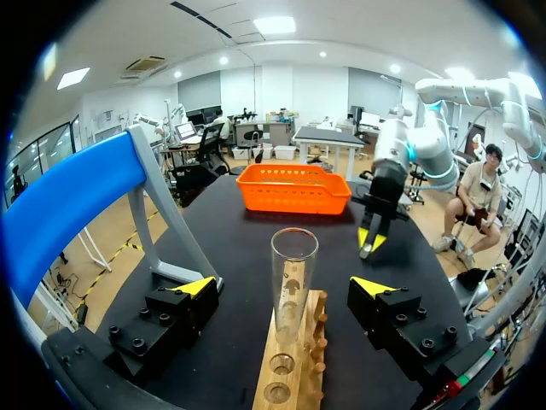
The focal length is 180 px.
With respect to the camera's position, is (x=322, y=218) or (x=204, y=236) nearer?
(x=204, y=236)

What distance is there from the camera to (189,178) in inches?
60.45

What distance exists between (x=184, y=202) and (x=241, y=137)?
7.594 ft

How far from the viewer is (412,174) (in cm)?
204.7

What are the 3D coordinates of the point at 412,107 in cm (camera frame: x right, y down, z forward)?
(409.5, -332.8, 380.5)

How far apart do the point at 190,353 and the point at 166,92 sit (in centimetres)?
658.3

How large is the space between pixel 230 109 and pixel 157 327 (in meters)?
5.79

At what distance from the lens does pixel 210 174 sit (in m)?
1.45

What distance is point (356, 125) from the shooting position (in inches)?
163.15

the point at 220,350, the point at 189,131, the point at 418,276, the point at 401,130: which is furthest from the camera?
the point at 189,131

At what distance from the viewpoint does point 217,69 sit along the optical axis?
12.549 ft

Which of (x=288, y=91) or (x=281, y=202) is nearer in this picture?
(x=281, y=202)

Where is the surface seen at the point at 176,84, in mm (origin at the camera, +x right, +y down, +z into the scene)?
(-3594, -4394, 4221)

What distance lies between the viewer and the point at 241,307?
0.828 ft

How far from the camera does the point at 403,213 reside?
319mm

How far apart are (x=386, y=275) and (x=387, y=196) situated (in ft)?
0.52

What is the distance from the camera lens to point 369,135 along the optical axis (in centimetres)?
426.2
